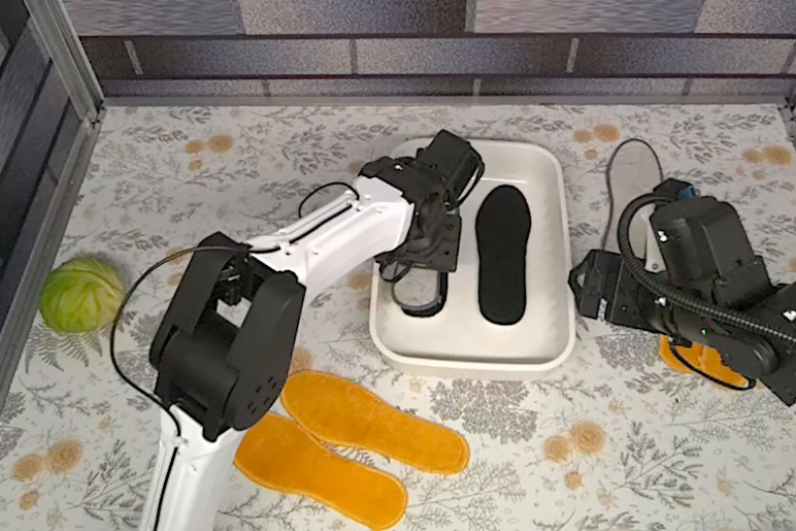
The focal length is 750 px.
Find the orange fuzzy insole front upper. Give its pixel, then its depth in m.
(330, 409), 0.899 m
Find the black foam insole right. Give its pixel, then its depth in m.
(504, 216), 1.080 m
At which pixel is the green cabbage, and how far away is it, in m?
(84, 293), 0.917 m
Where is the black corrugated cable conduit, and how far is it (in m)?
(719, 328), 0.578 m
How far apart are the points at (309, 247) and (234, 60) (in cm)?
69.0
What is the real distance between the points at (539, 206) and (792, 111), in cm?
50.7
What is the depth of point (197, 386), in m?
0.560
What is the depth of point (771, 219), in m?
1.090
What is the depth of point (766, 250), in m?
1.059
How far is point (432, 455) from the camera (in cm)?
86.5
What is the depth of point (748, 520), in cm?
83.0
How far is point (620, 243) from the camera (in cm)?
61.7
